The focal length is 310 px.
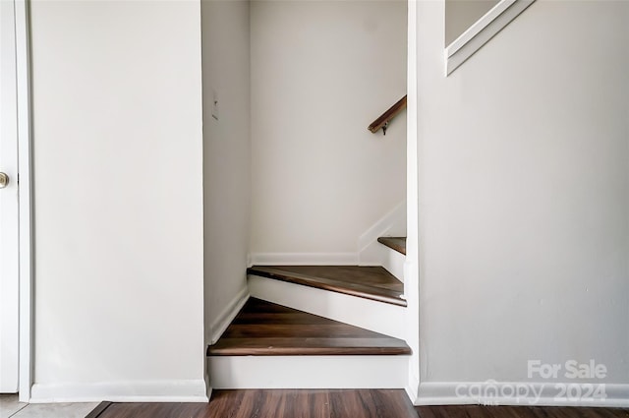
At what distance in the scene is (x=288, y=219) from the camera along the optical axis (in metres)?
2.05

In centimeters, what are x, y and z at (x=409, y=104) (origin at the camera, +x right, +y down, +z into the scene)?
(39, -43, 126)

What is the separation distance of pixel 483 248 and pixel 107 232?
146 centimetres

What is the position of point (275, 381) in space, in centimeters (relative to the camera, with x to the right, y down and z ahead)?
(-16, 71, 125)

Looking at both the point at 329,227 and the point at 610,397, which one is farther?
the point at 329,227

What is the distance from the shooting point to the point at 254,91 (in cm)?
203

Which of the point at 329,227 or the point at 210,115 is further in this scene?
the point at 329,227

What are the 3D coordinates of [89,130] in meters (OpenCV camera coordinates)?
(-0.86, -0.30, 1.18)

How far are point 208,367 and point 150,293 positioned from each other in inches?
15.0

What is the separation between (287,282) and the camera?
1.70 metres

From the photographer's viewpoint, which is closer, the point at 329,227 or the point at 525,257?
the point at 525,257

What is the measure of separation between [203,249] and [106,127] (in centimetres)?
60

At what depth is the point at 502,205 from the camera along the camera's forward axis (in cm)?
119

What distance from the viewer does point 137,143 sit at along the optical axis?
1176mm

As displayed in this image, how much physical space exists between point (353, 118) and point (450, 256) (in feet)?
3.89

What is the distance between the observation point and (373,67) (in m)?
2.02

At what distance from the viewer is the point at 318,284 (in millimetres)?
1569

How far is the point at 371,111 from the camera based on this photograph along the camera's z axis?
2035 millimetres

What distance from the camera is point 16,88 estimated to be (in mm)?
1174

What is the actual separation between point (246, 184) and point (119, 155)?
2.66 ft

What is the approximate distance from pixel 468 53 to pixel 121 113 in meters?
1.35
